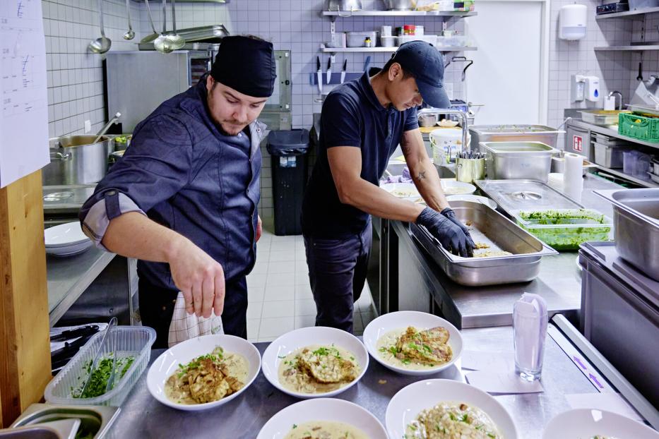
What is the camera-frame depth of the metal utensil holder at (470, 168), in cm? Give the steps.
Edge pixels: (455, 170), (485, 170)
Actual span across the view: about 17.1 cm
Span in pixels = 485 - 455 = 30 px
Focal length: about 550 px
Depth = focal length * actual span / span in pixels = 550 * 17.1 / 30 = 313.5 cm
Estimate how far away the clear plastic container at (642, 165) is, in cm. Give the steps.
Edge pixels: (642, 152), (642, 179)
Actual span across the view: about 25.9 cm
Span in pixels = 179 - 152 = 27 px
Depth = focal length * actual span / span in pixels = 550 * 25.9 / 27 = 527.6 cm
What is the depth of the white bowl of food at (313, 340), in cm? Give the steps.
Edge pixels: (261, 366), (369, 358)
Actual span across the view: about 26.8 cm
Span in pixels = sqrt((369 - 261)^2 + (366 - 358)^2) = 108 px
Depth = focal length * actual span / span in pixels = 550 * 26.8 / 108 = 136.5 cm
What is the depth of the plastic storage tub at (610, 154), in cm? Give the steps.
Edge pixels: (594, 155), (622, 155)
Actual span across the view: about 29.0 cm
Span in pixels = 622 - 594 = 28 px
Depth = focal length * actual span / span in pixels = 550 * 29.0 / 28 = 569.6 cm
